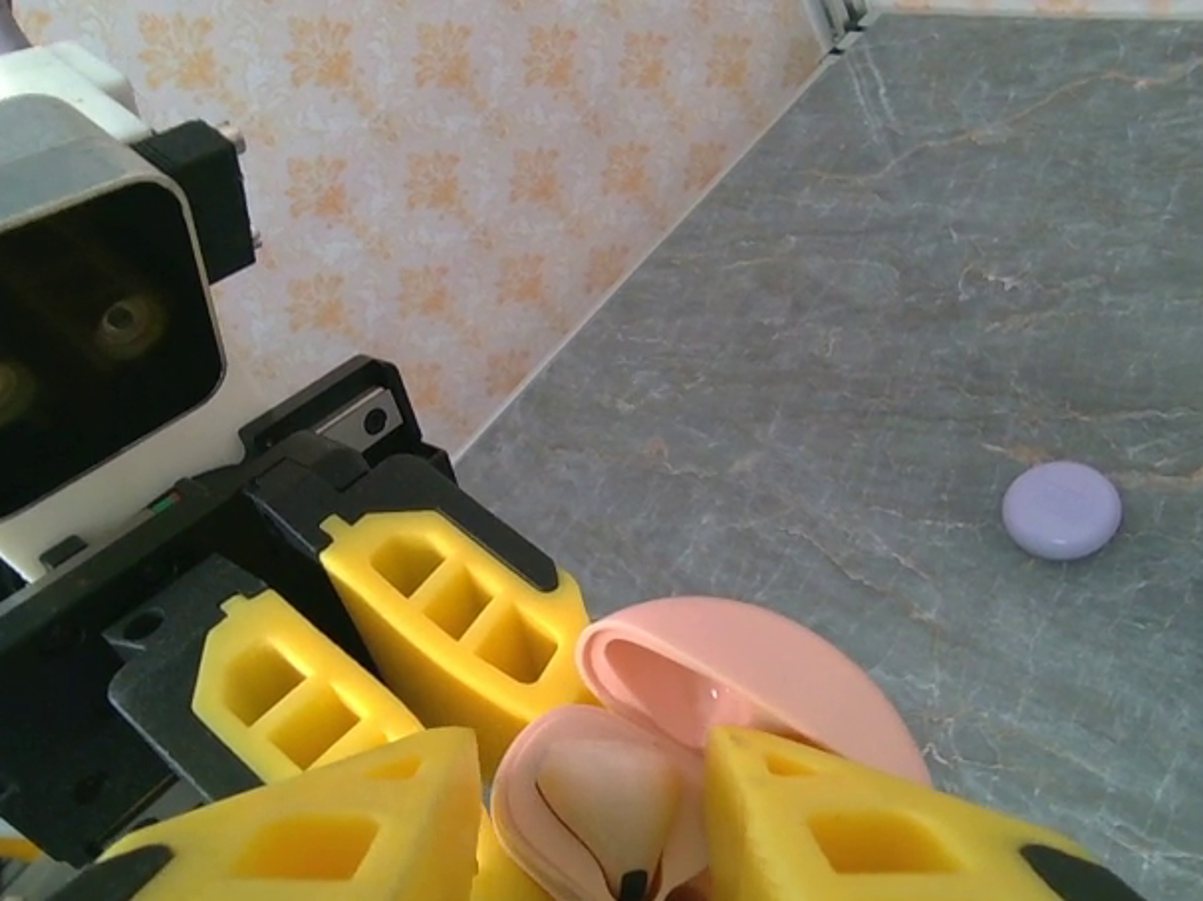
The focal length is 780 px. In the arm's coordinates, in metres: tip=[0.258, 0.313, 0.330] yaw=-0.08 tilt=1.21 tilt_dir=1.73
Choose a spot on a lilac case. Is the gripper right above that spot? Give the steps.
Lilac case: pixel (1061, 509)
Where the gripper would land: (592, 761)
Offset right in the image ≈ 0.079 m
Offset up in the image ≈ 0.184 m
Image right, in the arm's axes = (cos(yaw), sin(yaw)) = (cos(-0.08), sin(-0.08)) = (0.997, -0.080)
Image up, in the arm's axes = (-sin(yaw), cos(yaw)) = (0.080, 0.997)
Move = offset right × image right + offset up × image up = 0.079 × (0.997, -0.080) + 0.184 × (0.080, 0.997) = (0.093, 0.177) m
New position = tip + move = (0.258, 0.313) + (0.093, 0.177) = (0.351, 0.490) m
Distance to move = √(0.093² + 0.177²) = 0.200 m
Lined up (within 0.02 m)? 0.200 ≥ 0.02, so no
